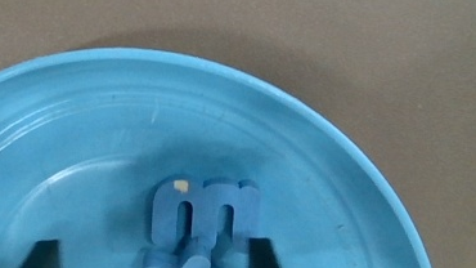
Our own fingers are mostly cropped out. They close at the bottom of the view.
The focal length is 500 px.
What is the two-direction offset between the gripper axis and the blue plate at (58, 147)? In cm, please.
It's 3.4 cm to the left and 3.4 cm up in the gripper's frame.
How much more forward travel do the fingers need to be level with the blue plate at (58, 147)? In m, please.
About 0.016 m.
